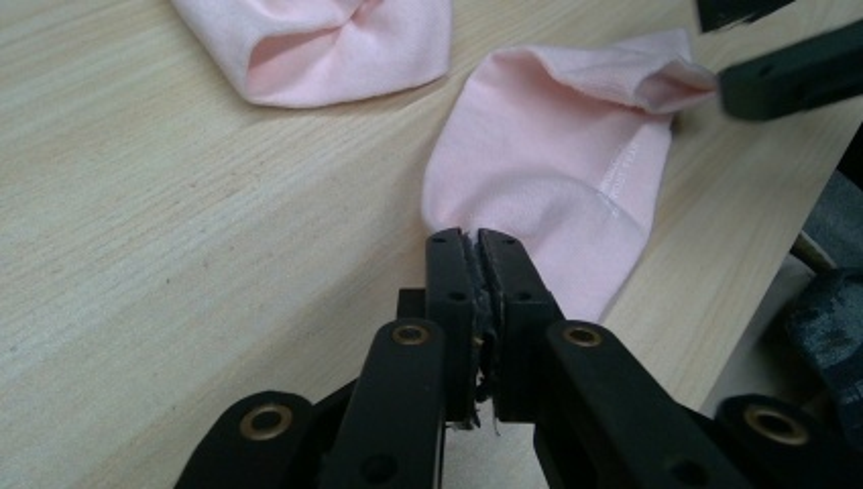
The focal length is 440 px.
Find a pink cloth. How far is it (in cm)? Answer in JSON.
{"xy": [544, 172], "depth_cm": 14.6}
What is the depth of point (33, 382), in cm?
10.1
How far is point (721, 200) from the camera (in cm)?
17.8
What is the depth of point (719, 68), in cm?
21.3
